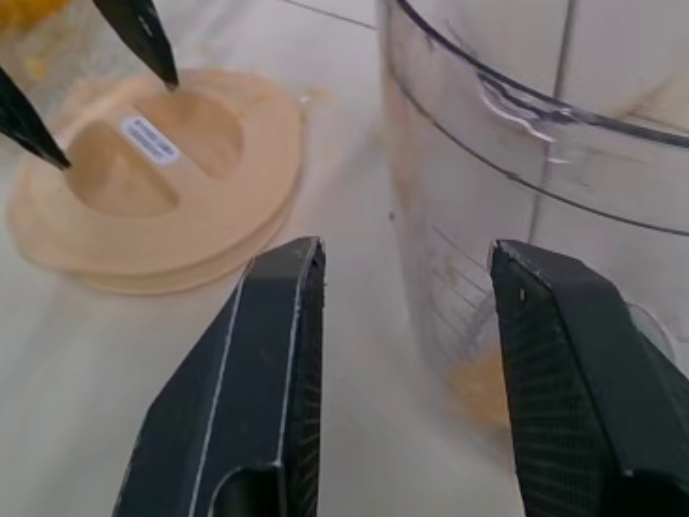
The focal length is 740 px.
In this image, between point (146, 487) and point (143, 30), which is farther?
point (143, 30)

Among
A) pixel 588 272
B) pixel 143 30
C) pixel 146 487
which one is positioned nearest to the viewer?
pixel 146 487

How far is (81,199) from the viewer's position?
1.034 ft

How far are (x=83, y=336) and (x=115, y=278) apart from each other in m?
0.03

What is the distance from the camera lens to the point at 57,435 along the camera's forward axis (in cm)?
26.8

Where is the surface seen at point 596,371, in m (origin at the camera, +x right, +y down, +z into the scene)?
(0.022, 0.010, 0.066)

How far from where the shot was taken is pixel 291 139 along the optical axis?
342mm

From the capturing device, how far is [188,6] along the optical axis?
439 millimetres

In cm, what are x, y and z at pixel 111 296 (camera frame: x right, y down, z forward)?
(-9.7, 1.6, 30.6)

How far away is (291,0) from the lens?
17.19 inches

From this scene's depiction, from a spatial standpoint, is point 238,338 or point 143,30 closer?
point 238,338

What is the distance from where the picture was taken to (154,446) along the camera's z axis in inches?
2.48

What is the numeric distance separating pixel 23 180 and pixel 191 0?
0.18 m

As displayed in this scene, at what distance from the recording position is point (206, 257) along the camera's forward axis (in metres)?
0.30

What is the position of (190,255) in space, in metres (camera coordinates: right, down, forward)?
(-0.063, -0.001, 0.301)

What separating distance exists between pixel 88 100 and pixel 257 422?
0.33 metres

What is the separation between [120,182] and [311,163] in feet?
0.29

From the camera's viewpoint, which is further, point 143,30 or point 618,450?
point 143,30

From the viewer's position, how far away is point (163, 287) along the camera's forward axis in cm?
30.5

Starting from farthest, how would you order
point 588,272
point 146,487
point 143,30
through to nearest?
point 143,30 > point 588,272 > point 146,487

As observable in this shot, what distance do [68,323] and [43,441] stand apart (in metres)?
0.05

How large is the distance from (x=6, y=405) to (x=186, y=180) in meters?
0.12

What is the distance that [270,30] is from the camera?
16.45 inches
